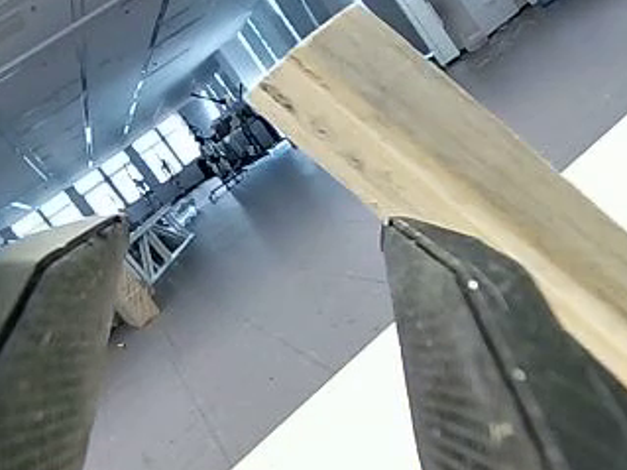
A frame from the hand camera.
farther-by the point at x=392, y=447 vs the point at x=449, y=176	27.9 cm.
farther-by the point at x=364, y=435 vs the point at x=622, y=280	30.2 cm.
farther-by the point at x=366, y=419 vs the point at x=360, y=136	32.0 cm.
